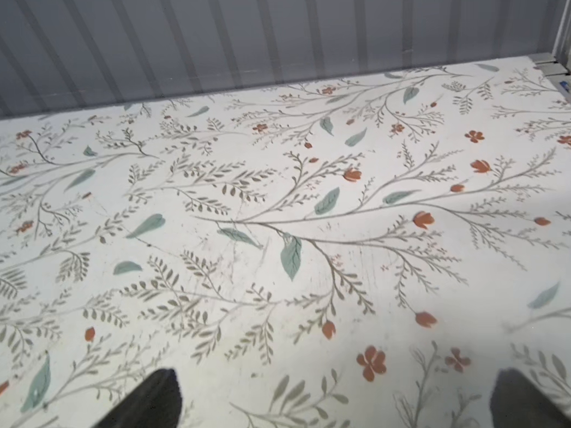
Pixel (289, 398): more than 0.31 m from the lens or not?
Nope.
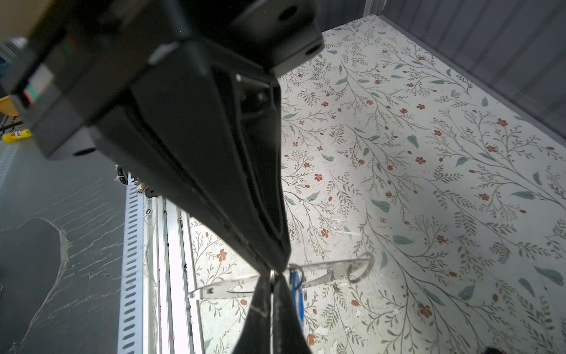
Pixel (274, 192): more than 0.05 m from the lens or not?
Yep.
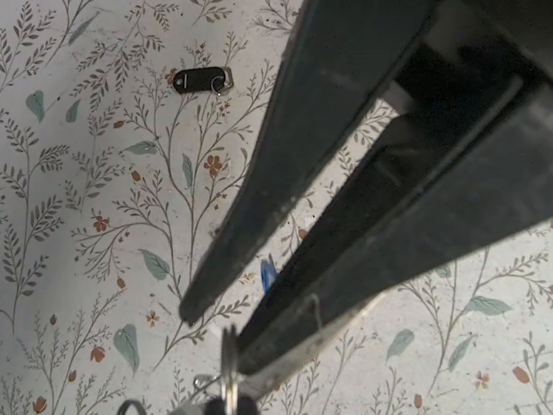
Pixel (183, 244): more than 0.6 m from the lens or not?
Nope.
